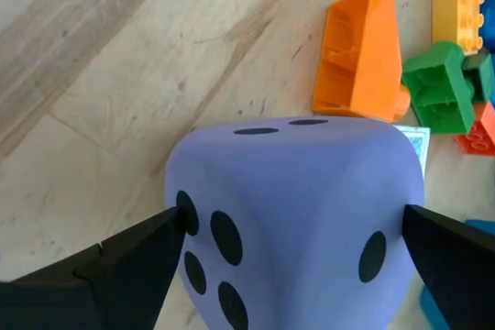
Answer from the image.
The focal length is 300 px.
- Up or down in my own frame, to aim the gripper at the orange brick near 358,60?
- Up
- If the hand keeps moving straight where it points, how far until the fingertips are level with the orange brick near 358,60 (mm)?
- 65 mm
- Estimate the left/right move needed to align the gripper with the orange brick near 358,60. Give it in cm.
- Right: 3.8 cm
